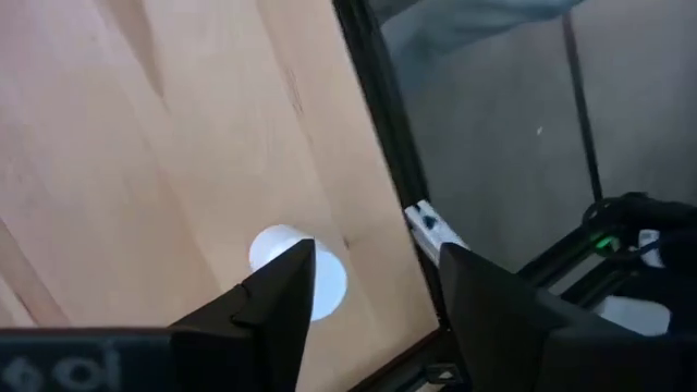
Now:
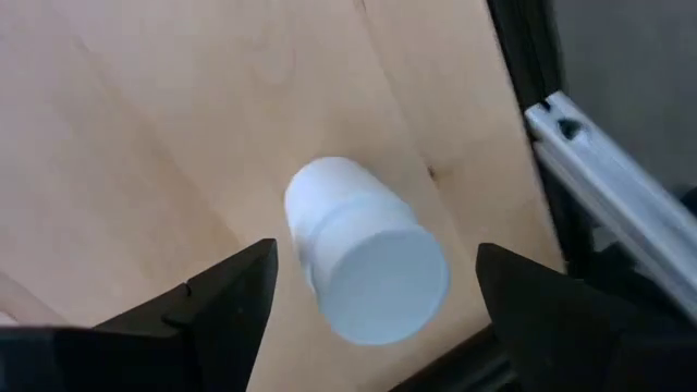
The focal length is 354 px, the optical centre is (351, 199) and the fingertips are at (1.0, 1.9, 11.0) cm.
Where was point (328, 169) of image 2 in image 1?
[283, 231]
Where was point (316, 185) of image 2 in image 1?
[277, 240]
